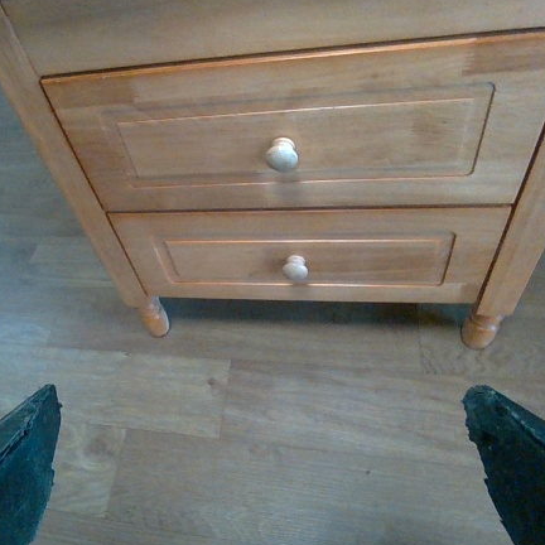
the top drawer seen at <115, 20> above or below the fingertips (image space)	Above.
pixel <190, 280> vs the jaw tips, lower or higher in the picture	Higher.
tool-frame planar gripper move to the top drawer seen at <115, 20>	Left 0.08 meters / up 0.06 meters.
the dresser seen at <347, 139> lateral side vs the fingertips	Right.
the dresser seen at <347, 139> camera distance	0.38 meters.
